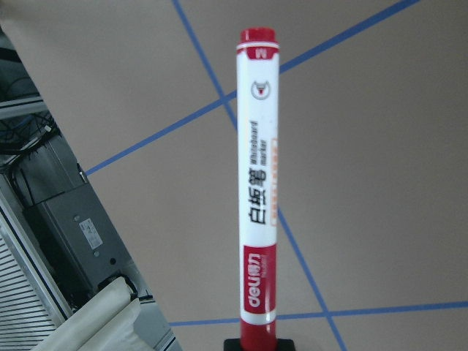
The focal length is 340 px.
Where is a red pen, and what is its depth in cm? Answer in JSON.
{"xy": [257, 183], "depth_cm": 12.4}
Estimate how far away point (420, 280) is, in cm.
48.3
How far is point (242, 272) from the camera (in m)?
0.135
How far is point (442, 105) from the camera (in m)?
0.394
